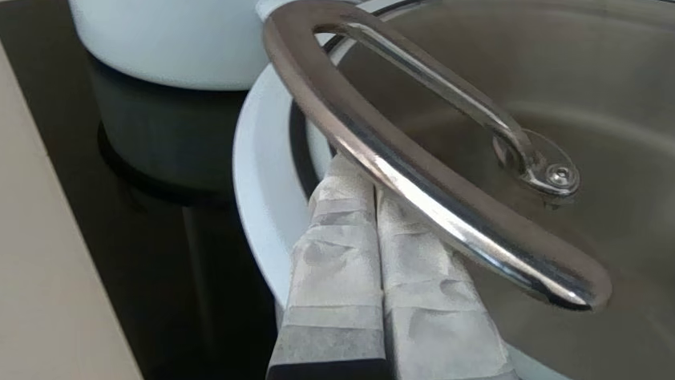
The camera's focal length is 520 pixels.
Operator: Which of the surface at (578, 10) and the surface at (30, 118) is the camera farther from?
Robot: The surface at (30, 118).
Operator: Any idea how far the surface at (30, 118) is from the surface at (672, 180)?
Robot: 47.2 centimetres.
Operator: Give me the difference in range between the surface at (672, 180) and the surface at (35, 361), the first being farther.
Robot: 8.6 centimetres.
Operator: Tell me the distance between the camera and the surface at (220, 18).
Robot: 39.2 centimetres.
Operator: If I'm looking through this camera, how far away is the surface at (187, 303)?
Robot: 27.5 centimetres.
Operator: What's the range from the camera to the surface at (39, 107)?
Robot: 42.1 centimetres.
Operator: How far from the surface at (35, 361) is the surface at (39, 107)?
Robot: 25.2 centimetres.
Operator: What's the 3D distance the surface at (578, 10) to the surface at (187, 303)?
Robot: 30.2 centimetres.
